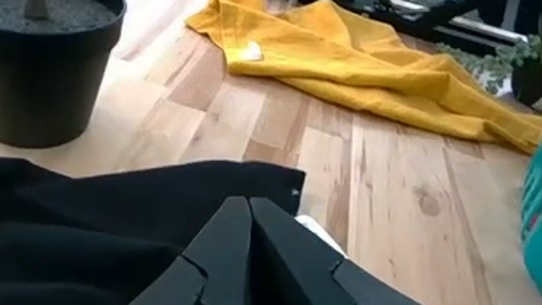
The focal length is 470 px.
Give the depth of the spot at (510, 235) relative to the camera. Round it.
Around 0.40 m.

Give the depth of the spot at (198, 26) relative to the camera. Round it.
Around 0.55 m.

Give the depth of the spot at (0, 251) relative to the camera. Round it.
Around 0.22 m.

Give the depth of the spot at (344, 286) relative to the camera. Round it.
Around 0.07 m.

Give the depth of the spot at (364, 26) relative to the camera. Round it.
Around 0.67 m.

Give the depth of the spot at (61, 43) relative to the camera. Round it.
Around 0.26 m.

